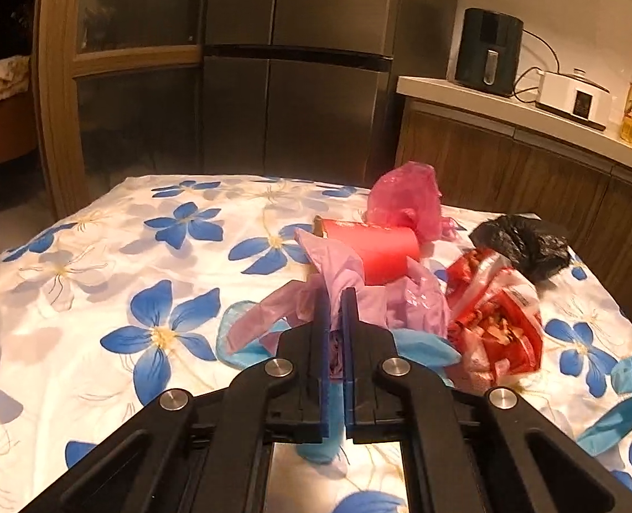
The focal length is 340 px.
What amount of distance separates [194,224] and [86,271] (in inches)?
5.42

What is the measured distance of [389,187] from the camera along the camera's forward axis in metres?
0.382

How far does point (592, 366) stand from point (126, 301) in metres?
0.408

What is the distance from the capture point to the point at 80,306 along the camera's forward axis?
0.227 m

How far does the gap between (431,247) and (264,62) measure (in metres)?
0.830

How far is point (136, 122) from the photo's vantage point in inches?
41.09

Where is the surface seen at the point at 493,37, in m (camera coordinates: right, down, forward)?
(0.599, -0.728, 0.861)

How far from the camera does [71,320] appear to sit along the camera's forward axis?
0.213m

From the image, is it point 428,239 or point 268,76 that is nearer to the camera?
point 428,239

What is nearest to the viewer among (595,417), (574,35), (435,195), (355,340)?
(355,340)

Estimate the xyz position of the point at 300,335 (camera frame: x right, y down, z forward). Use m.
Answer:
(-0.005, 0.023, 0.099)

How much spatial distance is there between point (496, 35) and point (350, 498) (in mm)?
1266

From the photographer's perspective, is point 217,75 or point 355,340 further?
point 217,75

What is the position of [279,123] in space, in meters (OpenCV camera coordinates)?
(-0.113, -0.398, 0.971)

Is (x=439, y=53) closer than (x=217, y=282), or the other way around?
(x=217, y=282)

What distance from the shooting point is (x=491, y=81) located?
0.903 metres

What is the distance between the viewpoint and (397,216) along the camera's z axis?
1.190 feet

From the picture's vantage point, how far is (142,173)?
3.823ft

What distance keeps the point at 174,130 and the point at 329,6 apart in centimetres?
78.6

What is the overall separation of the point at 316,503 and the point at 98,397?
5.61 inches

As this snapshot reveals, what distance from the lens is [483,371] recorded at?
203 mm

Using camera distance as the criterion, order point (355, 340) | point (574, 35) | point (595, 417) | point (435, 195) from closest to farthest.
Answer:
1. point (355, 340)
2. point (595, 417)
3. point (435, 195)
4. point (574, 35)

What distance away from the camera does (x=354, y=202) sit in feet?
1.511
